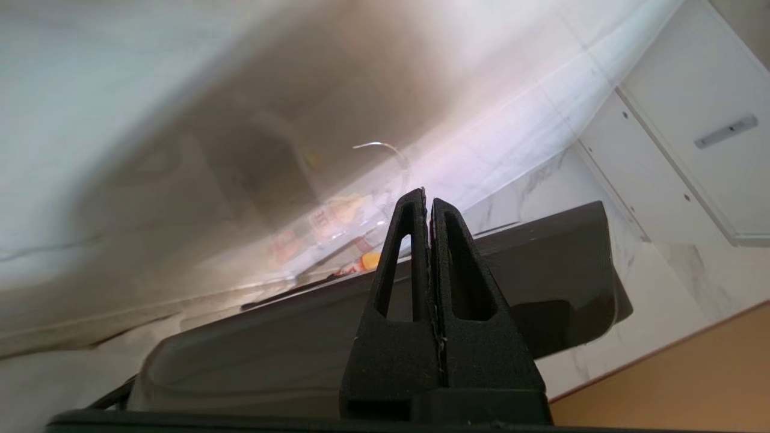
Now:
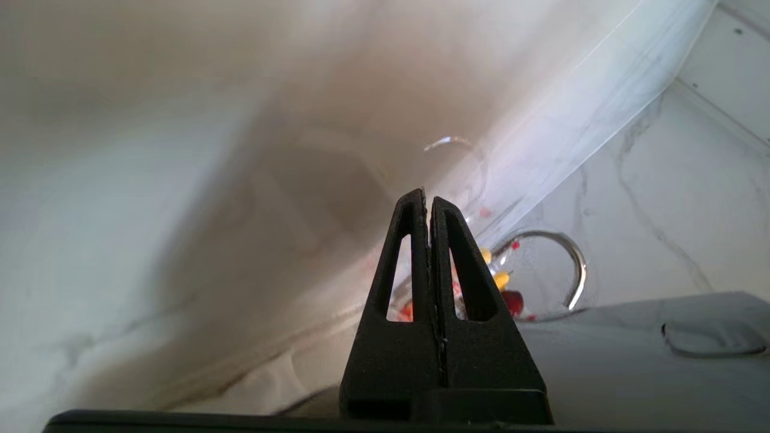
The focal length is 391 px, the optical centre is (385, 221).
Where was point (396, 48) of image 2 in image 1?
[351, 52]
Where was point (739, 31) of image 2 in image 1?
[625, 114]
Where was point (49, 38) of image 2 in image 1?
out of view
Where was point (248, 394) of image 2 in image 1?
[127, 351]
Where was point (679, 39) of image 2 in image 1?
[584, 108]
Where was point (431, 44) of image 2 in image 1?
[382, 57]
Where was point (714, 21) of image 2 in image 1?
[611, 101]
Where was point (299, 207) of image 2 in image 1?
[229, 171]
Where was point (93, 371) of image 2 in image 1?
out of view
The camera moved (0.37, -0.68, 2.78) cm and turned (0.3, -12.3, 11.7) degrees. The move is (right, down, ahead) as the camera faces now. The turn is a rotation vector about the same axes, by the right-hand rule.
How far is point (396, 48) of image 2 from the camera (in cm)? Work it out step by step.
Match in image 1: (351, 52)
Lens distortion: small
Without the rotation = (351, 52) rotated by (-0.3, 12.3, -11.7) degrees = (401, 57)
Shift in y = 57 - 48 = 9 px, too small to triangulate
Estimated depth: about 20.2 cm
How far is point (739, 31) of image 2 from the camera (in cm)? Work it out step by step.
Match in image 1: (625, 114)
Lens distortion: small
Without the rotation = (625, 114) rotated by (-0.3, 12.3, -11.7) degrees = (725, 34)
Shift in x = 725 - 739 = -14 px
Pixels from centre = 725 - 385 = 340 px
Depth = (focal length * move right - pixels from centre * move ahead) / shift = (391 * 0.37 - 340 * 2.78) / (-14) = (144.67 - 945.2) / (-14) = -800.53 / (-14) = 57.2 cm
